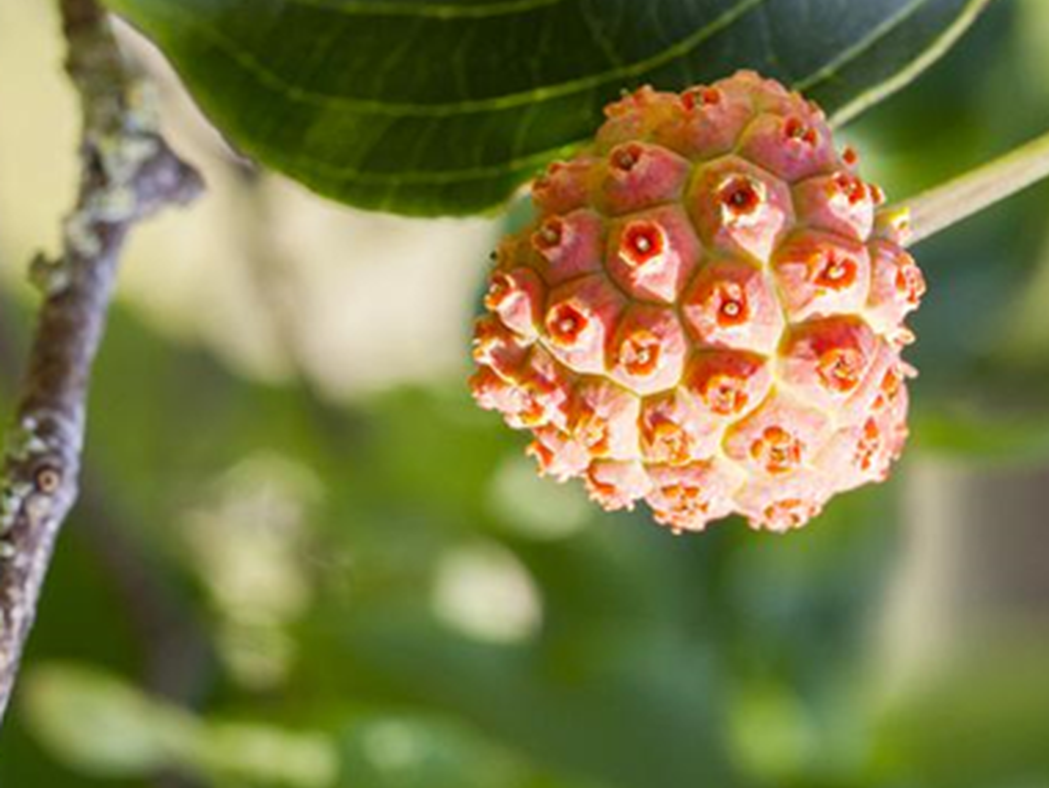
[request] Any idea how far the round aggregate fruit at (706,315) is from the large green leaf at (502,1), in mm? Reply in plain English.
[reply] The distance is about 25 mm.
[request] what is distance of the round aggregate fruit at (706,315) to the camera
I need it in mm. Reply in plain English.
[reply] 153 mm or so.
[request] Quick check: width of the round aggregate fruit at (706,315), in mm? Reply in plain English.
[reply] My estimate is 22 mm.
